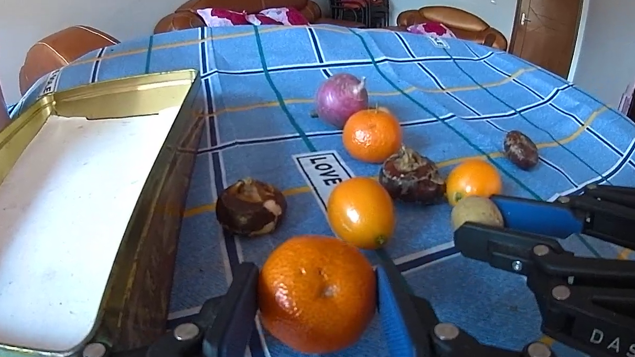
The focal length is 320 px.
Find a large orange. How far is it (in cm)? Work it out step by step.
Pixel: (371, 132)
Opposite edges: (342, 135), (401, 135)
Apparent size = 401 − 342 = 59 px
Real size ≈ 4.5 cm
Depth = focal length × real size / apparent size = 320 × 4.5 / 59 = 24.4 cm
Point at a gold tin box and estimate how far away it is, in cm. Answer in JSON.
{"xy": [47, 248], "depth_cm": 14.4}
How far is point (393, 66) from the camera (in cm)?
42.6
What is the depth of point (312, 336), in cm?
9.8
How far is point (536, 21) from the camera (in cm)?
290.7
